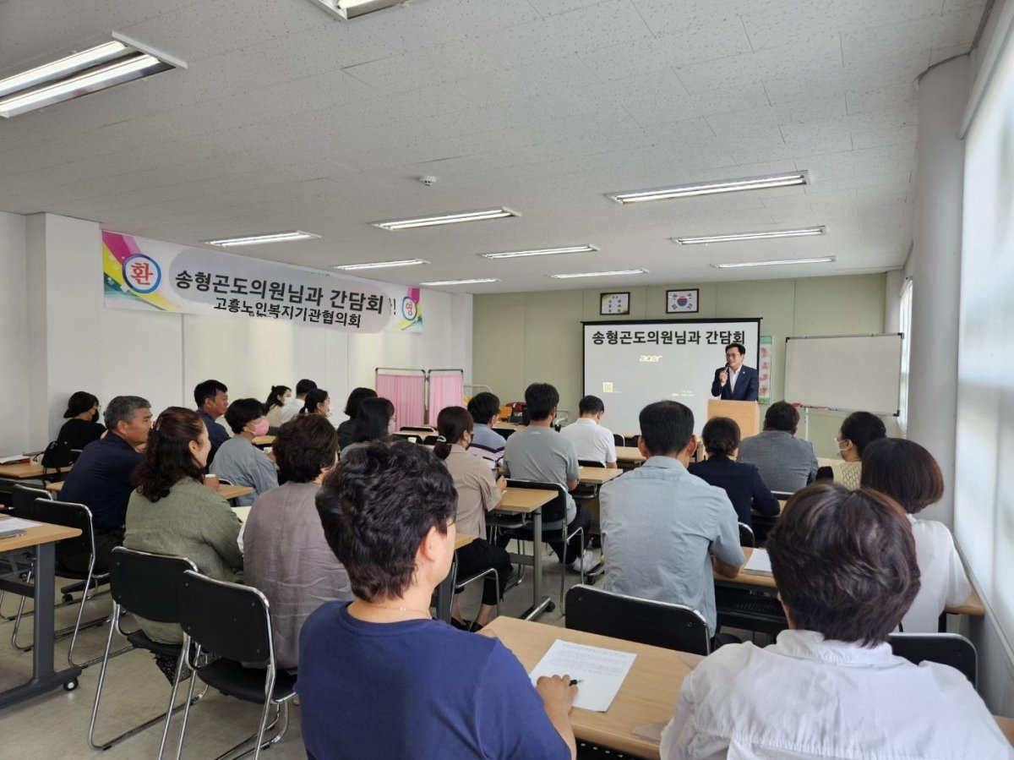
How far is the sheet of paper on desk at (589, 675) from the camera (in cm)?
160.1
